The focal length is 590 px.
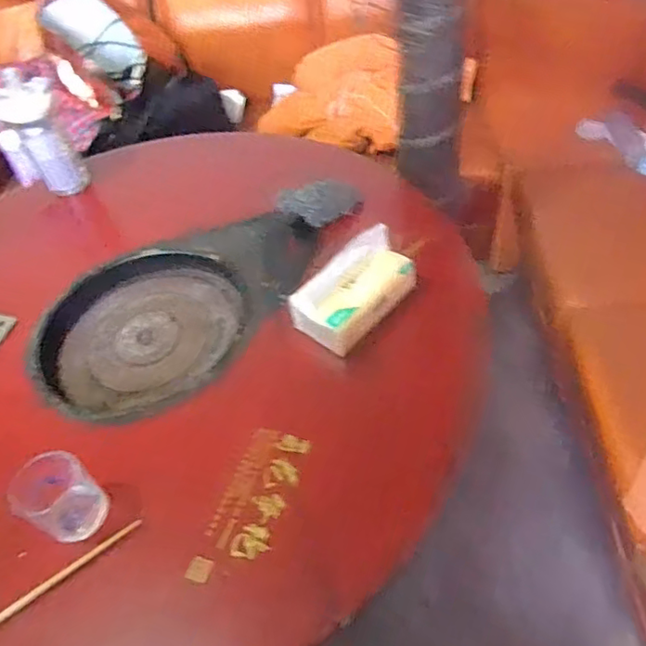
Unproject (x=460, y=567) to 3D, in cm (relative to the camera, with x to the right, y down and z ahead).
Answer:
(27.4, 46.8, 116.2)

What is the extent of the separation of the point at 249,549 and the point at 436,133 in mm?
704

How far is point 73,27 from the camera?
1446 millimetres

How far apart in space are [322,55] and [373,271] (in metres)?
1.06

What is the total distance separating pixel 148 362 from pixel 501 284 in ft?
3.27

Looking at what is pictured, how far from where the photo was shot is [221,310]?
2.936 ft

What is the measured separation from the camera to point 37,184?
1051 mm

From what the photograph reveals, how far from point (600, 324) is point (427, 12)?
83.5 cm

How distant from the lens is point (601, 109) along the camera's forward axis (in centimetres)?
141.3

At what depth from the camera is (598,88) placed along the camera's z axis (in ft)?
4.66

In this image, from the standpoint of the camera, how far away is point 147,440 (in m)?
0.78

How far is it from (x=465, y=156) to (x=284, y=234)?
0.84 m

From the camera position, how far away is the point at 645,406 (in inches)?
48.84

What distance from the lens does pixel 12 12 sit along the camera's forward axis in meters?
1.47

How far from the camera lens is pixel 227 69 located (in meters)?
1.60

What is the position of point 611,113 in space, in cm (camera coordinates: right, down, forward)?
(72.3, -52.9, 139.7)

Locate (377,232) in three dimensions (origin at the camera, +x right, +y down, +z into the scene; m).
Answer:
(0.074, -0.122, 0.756)

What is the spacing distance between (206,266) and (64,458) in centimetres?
37.5
